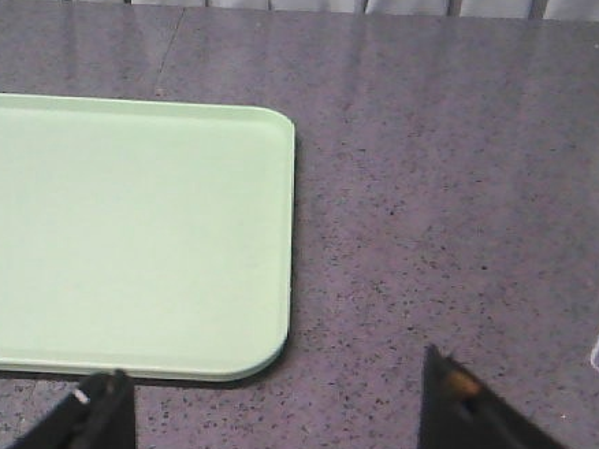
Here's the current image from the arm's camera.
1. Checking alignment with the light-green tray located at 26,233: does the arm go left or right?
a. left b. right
a. left
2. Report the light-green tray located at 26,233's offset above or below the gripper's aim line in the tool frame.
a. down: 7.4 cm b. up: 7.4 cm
a. down: 7.4 cm
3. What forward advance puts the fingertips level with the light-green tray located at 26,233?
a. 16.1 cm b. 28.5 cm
b. 28.5 cm
